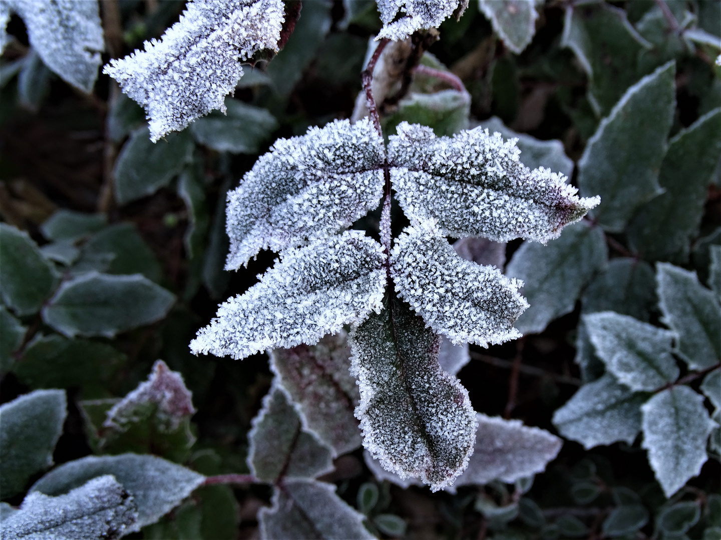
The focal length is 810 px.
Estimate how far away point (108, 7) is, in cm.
33.9
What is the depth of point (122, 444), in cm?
29.2
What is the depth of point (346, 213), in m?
0.220
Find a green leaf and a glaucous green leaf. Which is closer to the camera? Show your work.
Green leaf: at (132, 477), depth ≈ 27.5 cm
Glaucous green leaf: at (410, 398), depth ≈ 21.4 cm
Depths: 21.4 < 27.5
Answer: glaucous green leaf
